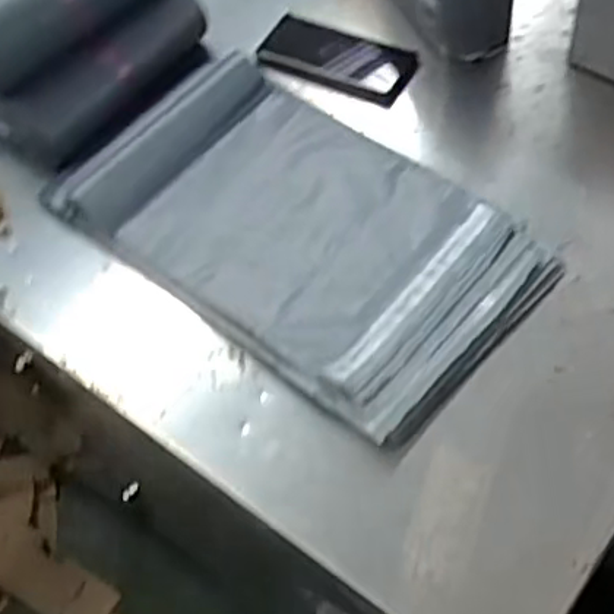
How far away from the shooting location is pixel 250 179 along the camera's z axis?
2.663ft

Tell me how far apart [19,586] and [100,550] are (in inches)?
5.76

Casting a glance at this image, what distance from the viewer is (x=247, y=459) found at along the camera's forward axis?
2.251 feet

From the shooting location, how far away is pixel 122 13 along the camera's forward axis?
914 mm

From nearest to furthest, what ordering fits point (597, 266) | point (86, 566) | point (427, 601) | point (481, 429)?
point (427, 601)
point (481, 429)
point (597, 266)
point (86, 566)

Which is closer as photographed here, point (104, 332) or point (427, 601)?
point (427, 601)

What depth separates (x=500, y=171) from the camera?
2.681ft

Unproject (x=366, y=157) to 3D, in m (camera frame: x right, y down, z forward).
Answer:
(0.059, -0.148, 0.844)

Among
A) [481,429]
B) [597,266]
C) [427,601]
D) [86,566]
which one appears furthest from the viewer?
[86,566]

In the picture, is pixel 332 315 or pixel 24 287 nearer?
pixel 332 315

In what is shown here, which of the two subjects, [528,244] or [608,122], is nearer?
[528,244]

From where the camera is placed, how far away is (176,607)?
1510 mm

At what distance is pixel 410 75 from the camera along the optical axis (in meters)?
0.920

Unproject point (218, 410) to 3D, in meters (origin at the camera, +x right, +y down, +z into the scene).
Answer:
(-0.074, 0.087, 0.715)

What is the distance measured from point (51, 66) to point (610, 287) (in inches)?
23.31

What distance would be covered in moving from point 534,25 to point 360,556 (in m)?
0.608

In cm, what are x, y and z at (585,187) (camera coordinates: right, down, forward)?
(26.4, -11.3, 79.6)

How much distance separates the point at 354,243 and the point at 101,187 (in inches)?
9.51

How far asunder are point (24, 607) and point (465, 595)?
3.624 feet

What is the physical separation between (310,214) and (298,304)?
4.42 inches

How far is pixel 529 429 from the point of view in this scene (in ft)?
2.207

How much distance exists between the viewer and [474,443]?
0.669 m

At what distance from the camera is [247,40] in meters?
1.090
